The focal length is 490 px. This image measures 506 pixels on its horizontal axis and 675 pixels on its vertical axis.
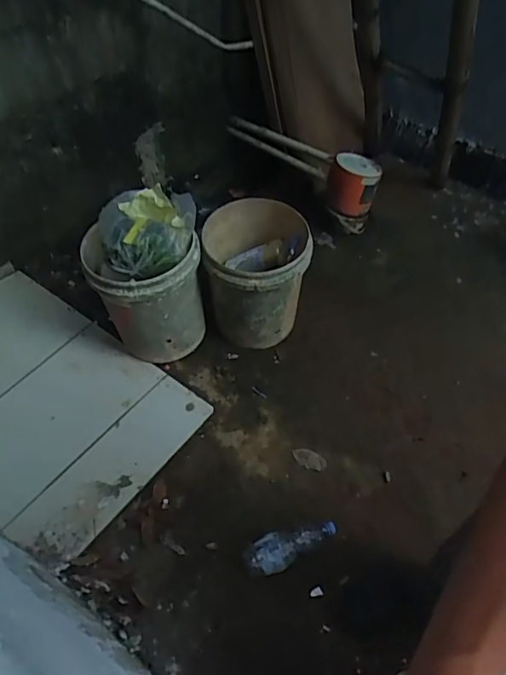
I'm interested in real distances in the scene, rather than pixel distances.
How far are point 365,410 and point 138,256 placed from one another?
81.4cm

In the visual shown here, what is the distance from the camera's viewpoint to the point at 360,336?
1752mm

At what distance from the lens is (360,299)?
1.965 metres

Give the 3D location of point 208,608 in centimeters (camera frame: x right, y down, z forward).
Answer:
(-10.8, 65.4, 119.1)

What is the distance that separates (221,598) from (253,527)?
0.183 meters

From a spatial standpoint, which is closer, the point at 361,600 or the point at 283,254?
the point at 361,600

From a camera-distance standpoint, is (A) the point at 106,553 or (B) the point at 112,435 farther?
(B) the point at 112,435

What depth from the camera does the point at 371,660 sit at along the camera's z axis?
1.128 m

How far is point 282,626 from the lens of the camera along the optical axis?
3.842ft

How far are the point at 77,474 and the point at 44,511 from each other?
124 millimetres

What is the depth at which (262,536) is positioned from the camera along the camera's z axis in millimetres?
1249

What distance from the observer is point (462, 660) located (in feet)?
0.947

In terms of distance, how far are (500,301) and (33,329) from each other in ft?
5.664

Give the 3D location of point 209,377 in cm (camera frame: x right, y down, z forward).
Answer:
(-13.9, 12.8, 159.7)

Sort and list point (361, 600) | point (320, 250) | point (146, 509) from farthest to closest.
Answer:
point (320, 250)
point (146, 509)
point (361, 600)

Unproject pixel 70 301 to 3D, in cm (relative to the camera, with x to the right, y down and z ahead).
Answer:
(-65.1, -12.9, 176.0)

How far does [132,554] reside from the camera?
1254mm

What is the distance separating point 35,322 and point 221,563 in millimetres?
1090

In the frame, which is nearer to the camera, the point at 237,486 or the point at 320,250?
the point at 237,486

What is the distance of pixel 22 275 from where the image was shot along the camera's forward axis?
1.857 m

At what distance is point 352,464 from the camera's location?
1417 millimetres

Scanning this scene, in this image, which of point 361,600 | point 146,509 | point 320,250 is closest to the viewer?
point 361,600

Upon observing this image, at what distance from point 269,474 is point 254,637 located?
0.400m
